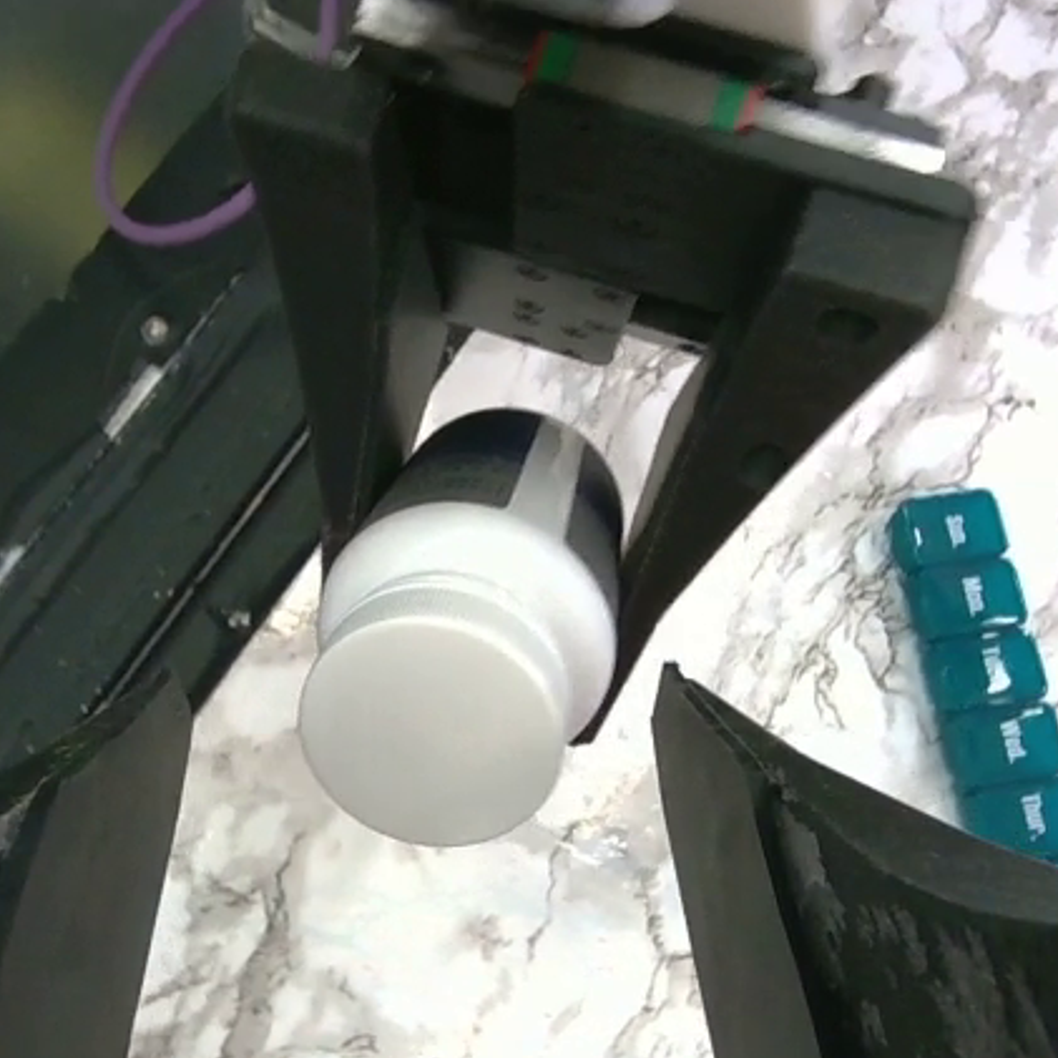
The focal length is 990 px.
From the image, the width of the lid is estimated at 3.8 cm.
In reality, the small white-capped bottle is 4.9 cm wide.
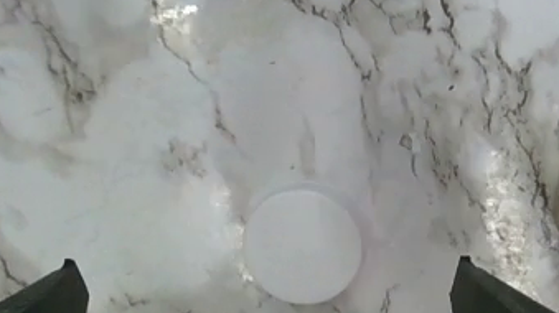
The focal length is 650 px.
From the image, the width of the white cap at (300, 236) is estimated at 3.8 cm.
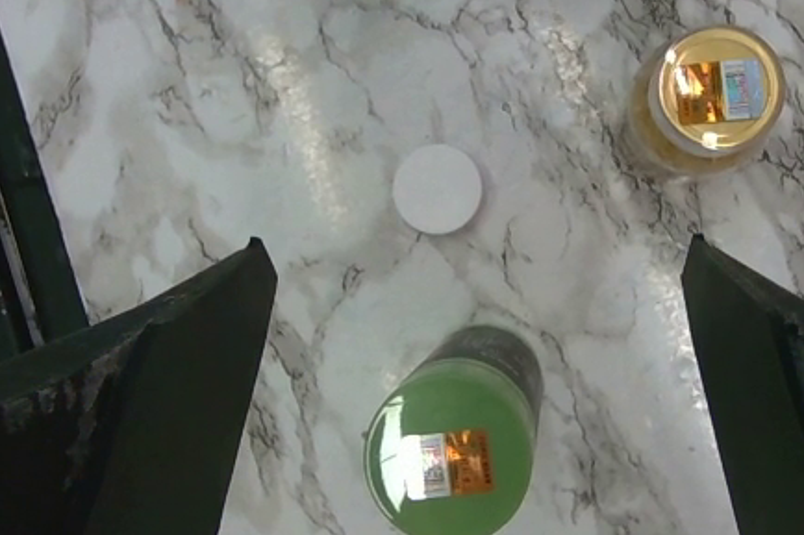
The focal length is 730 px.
From the image, the width of the gold lid at (719, 80) is estimated at 3.7 cm.
